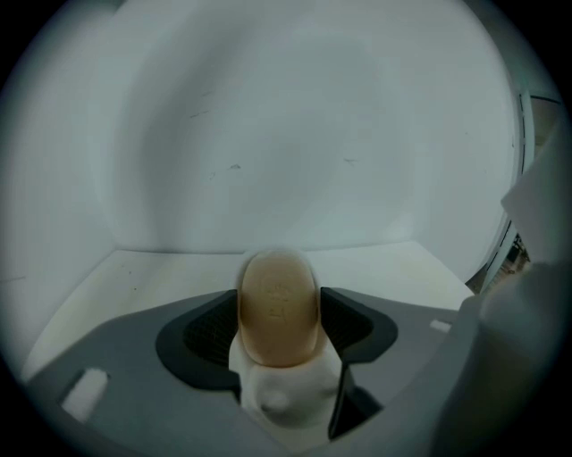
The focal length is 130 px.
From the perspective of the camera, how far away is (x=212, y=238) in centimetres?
23.2

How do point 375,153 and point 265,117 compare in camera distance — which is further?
point 375,153

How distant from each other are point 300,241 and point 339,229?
74 millimetres

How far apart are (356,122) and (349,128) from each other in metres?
0.016

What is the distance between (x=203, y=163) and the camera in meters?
0.175

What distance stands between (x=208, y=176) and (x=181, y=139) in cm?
7.5

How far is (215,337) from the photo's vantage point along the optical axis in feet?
0.180

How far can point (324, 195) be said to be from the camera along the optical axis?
0.680 feet

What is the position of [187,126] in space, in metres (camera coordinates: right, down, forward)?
(-0.147, -0.151, 0.147)

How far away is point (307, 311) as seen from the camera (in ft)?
0.273

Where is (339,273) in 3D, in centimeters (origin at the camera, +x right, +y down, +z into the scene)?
(8.3, 7.2, 19.4)

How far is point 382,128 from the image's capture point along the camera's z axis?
16.1cm

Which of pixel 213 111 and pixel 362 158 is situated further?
pixel 362 158

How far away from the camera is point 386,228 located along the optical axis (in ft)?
0.789

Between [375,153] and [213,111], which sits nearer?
[213,111]

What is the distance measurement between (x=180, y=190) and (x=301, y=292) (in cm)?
23.9

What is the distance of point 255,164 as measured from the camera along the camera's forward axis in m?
0.183

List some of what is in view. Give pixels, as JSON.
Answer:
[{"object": "white soap dish", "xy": [287, 404]}]
